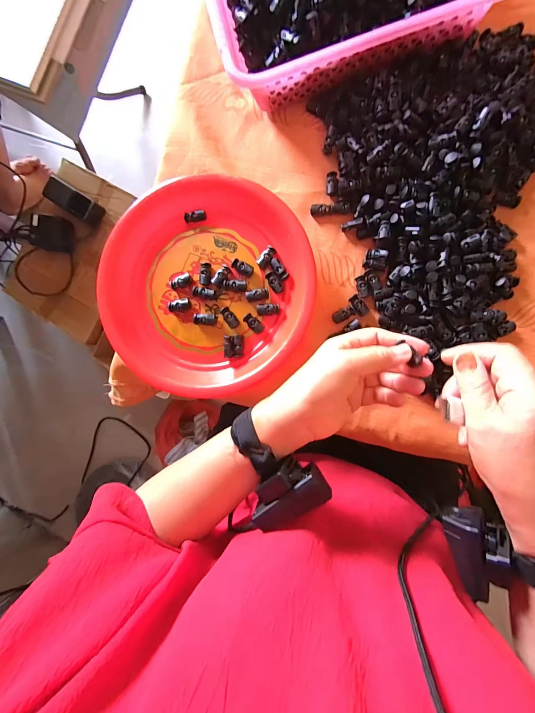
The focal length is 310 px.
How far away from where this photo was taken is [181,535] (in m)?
0.286

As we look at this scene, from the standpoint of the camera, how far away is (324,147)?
1.263ft

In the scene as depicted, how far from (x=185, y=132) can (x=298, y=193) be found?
17.4 cm

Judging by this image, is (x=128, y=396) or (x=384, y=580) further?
(x=128, y=396)

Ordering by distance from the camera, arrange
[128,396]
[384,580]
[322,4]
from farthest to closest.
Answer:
[128,396]
[322,4]
[384,580]

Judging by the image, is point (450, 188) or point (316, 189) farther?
point (316, 189)

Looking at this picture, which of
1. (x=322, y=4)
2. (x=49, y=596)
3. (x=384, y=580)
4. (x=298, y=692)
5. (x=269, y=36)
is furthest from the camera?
(x=269, y=36)

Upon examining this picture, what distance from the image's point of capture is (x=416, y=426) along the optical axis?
366 millimetres

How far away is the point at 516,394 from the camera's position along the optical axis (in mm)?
230

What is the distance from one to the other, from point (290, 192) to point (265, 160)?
5.7cm

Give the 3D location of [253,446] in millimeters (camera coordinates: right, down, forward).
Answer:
(-13, 79, 273)

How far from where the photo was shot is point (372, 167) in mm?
358

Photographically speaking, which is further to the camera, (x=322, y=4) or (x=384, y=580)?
(x=322, y=4)

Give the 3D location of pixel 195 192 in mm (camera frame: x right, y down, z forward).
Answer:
(-87, -198, 376)

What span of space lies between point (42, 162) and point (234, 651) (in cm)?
136.6

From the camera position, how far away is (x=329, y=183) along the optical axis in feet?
1.262

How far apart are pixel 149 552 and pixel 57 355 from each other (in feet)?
3.485

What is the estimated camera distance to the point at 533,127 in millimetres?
341

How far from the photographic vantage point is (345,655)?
18.8cm

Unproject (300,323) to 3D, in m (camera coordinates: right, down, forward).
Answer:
(0.038, -0.038, 0.357)

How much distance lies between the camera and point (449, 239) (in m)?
0.339

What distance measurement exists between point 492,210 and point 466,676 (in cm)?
41.4

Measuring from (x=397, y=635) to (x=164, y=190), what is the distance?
0.471 metres
